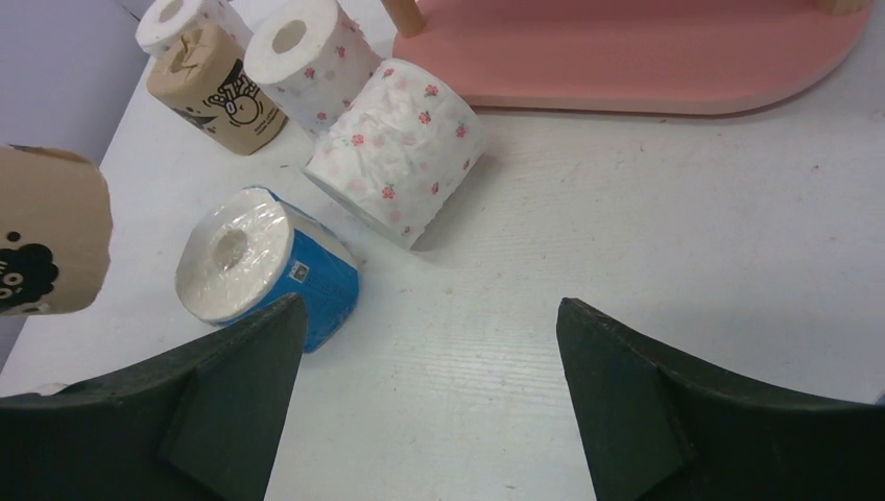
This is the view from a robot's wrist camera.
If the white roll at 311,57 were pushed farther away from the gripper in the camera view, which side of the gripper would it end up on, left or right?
left
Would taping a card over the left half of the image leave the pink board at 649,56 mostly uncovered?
yes
